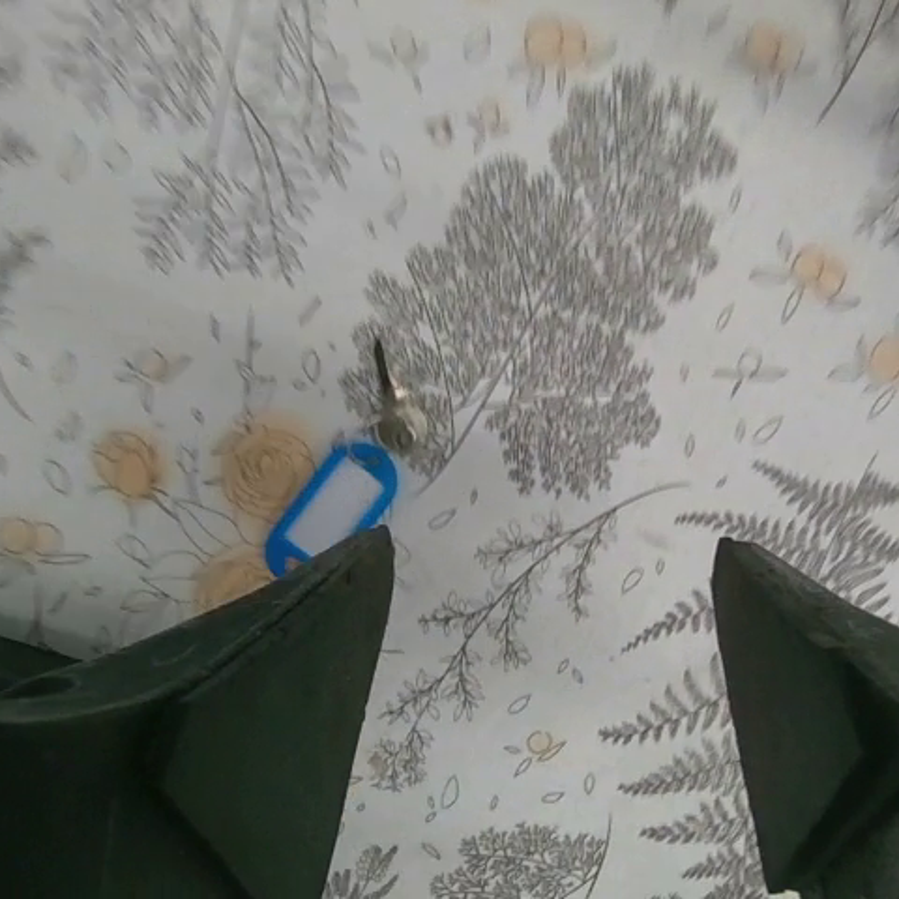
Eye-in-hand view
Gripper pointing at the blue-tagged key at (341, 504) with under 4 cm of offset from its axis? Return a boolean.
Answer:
False
